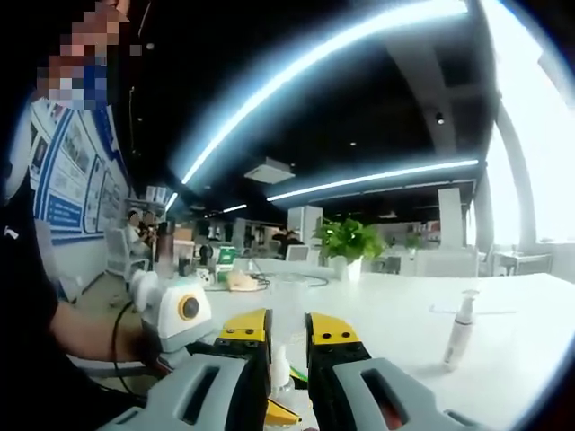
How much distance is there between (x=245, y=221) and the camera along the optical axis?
5824 millimetres

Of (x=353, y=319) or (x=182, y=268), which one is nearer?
(x=353, y=319)

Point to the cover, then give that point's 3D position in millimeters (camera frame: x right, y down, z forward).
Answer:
(279,370), at (-13, 113, 113)

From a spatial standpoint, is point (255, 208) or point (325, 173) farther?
point (255, 208)

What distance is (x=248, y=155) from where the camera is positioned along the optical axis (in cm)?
369.2

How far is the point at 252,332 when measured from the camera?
74 mm

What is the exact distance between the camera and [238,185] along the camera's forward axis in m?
4.96

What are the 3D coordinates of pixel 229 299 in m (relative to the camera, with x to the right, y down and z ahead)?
(-0.205, 0.237, 0.527)

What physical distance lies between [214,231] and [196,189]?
1.42 meters

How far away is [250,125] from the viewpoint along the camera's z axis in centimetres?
280.2

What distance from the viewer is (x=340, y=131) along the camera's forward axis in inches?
110.98

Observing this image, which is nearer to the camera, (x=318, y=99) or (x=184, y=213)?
(x=318, y=99)

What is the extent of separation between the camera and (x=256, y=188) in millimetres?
5045

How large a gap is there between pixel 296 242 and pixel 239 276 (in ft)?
9.28

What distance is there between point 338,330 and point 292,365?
0.719 ft

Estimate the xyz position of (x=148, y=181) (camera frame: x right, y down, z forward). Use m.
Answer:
(-4.088, -1.125, 4.032)

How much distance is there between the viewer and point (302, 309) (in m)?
0.50

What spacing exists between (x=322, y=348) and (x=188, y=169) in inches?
194.22
